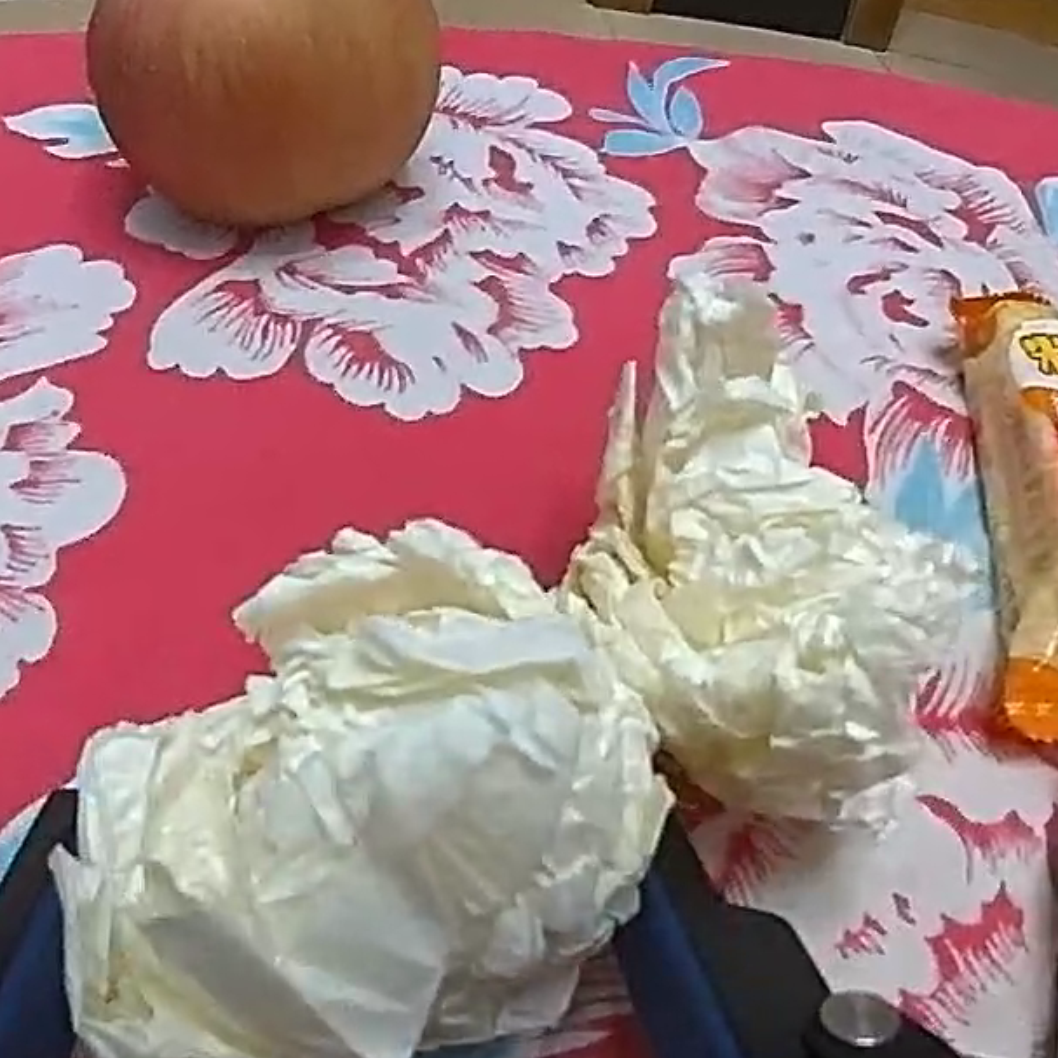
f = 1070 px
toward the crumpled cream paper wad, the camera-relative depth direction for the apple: closer
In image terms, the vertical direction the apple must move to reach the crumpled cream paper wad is down.
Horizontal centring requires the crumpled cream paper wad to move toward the right.
